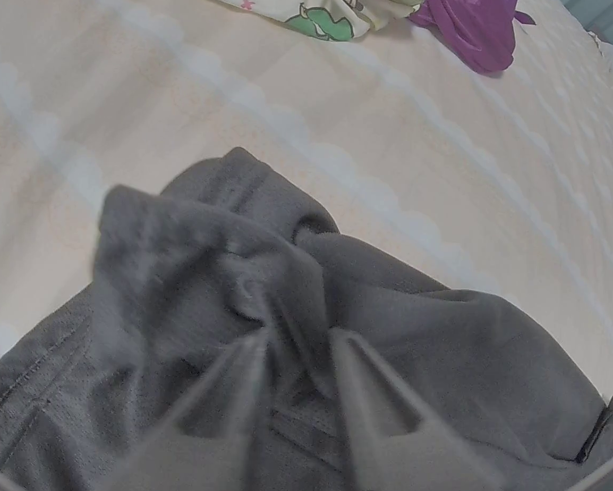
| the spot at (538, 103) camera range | 20.7 cm |
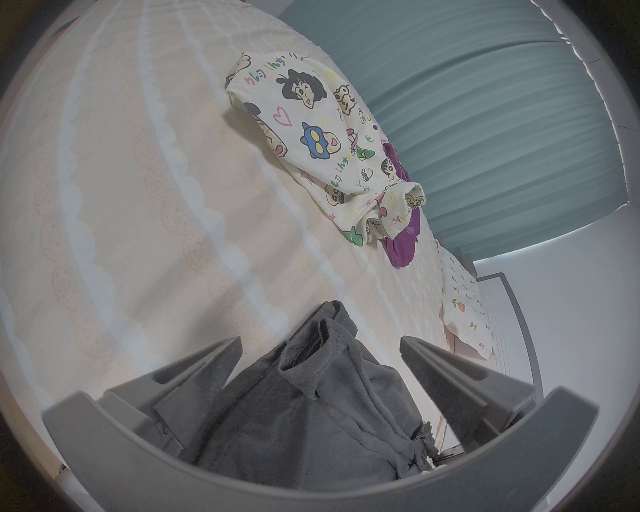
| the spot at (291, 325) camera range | 13.2 cm |
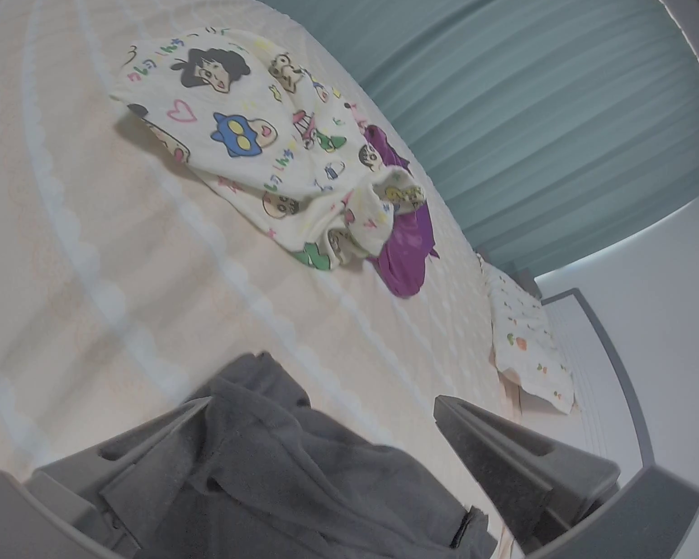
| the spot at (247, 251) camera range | 16.7 cm |
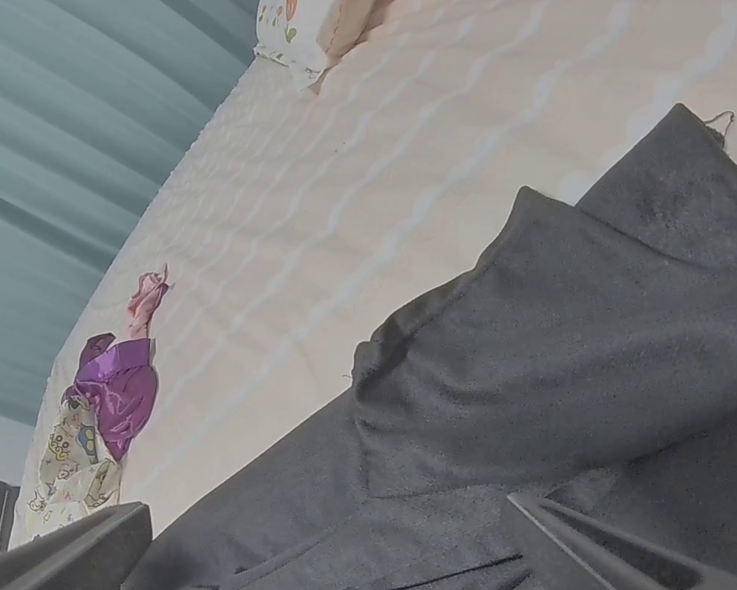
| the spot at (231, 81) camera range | 131.1 cm |
